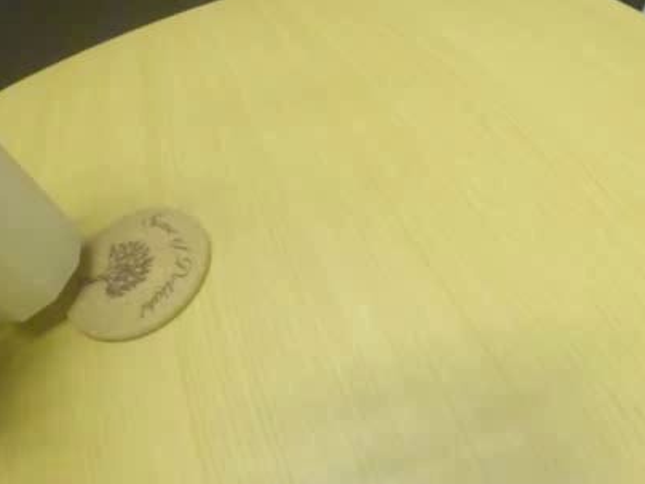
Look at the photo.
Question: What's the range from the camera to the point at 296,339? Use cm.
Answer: 22.5 cm

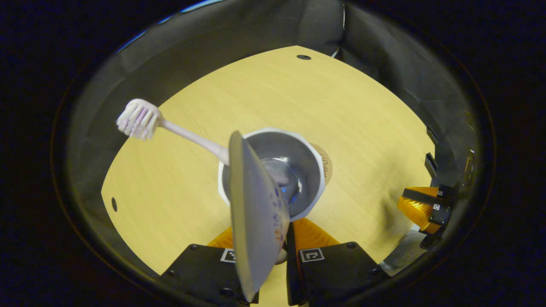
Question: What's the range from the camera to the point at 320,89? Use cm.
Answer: 31.4 cm

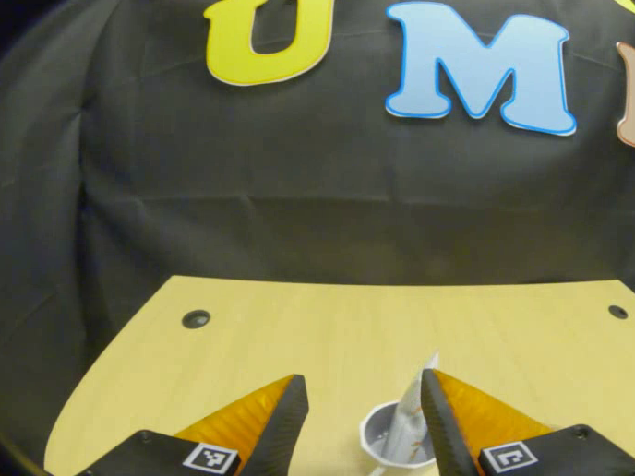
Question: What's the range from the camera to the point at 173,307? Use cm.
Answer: 51.4 cm

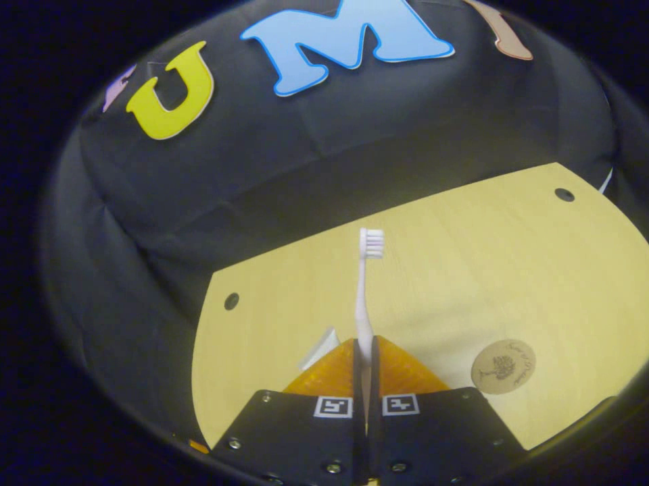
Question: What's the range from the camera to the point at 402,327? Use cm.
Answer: 27.9 cm

